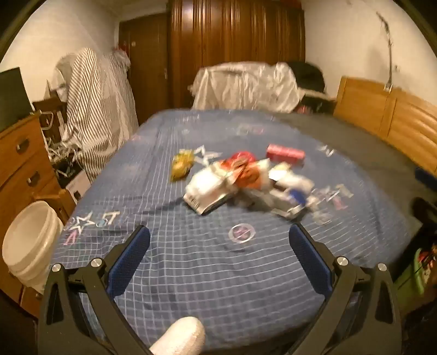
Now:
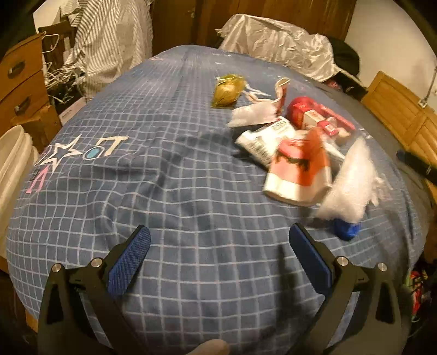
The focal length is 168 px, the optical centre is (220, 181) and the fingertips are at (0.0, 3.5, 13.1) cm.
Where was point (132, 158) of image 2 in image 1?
[121, 224]
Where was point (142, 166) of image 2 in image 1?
[126, 228]
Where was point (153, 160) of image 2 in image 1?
[131, 225]
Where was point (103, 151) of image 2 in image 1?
[107, 221]
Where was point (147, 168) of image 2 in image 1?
[128, 229]
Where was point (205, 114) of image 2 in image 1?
[165, 189]
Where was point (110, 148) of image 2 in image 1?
[110, 220]
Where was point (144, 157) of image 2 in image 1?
[128, 223]
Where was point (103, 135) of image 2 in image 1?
[106, 212]
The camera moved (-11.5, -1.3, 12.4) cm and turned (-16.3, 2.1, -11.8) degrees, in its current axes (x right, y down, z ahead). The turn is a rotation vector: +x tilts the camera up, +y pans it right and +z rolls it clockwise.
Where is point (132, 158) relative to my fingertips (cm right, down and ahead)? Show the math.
Match in image 1: (121, 224)
Lens distortion: too large to triangulate
Depth by eye ≈ 15.2 cm
Right of the camera ≈ -8.9 cm
Down from the camera ≈ -2.3 cm
Offset = (right, down, depth) - fingertips = (-8.9, -2.3, 15.2) - (0.0, 3.5, 13.1) = (-8.9, -5.8, 2.1) cm
Between the fingers? no
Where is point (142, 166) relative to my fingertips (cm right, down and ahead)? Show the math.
Match in image 1: (126, 228)
Lens distortion: too large to triangulate
Depth by eye ≈ 15.0 cm
Right of the camera ≈ -7.6 cm
Down from the camera ≈ -1.4 cm
Offset = (right, down, depth) - fingertips = (-7.6, -1.4, 15.0) - (0.0, 3.5, 13.1) = (-7.6, -4.9, 1.9) cm
Between the fingers? no
